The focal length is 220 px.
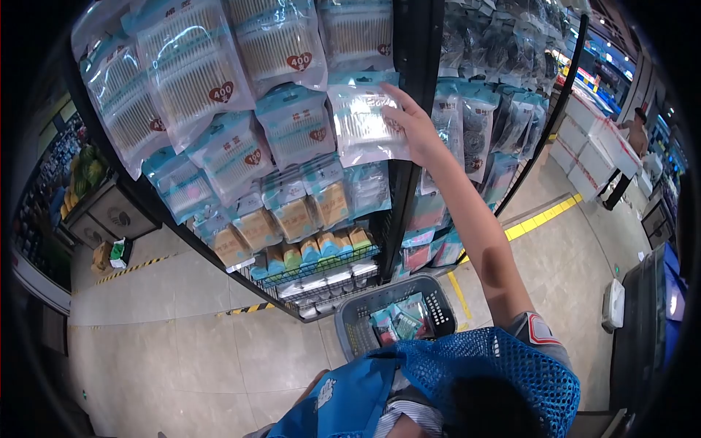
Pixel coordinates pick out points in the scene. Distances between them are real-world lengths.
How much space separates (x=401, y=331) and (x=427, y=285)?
28.4cm

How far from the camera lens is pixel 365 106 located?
0.27m

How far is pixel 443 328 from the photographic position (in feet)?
3.11

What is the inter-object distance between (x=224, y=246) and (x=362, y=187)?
0.35m

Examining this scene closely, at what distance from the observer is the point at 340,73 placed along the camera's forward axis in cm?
26.4

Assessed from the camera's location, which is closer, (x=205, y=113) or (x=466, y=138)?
(x=205, y=113)

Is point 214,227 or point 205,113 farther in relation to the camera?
point 214,227

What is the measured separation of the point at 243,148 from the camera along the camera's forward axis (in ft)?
1.00

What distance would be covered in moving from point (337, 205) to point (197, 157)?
1.054ft

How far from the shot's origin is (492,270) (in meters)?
0.26

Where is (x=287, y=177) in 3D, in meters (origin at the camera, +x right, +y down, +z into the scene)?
(-0.135, -0.101, 0.442)

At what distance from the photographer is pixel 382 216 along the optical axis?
72.6 centimetres

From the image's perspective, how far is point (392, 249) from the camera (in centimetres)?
73.7

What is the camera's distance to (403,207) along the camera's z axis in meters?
0.53

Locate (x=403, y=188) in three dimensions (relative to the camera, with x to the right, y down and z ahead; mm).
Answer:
(113, -83, 481)

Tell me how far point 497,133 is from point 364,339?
1194 mm

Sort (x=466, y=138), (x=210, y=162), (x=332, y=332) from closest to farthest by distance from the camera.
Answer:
(x=210, y=162)
(x=466, y=138)
(x=332, y=332)

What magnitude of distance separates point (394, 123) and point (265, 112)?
0.641ft

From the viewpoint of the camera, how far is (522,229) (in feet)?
5.07

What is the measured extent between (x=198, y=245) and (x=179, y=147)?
27.6cm

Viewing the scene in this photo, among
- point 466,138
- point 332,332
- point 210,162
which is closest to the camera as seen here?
point 210,162

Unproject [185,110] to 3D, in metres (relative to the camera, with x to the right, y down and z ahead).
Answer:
(-0.201, -0.141, 0.186)

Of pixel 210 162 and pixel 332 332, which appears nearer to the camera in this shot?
pixel 210 162
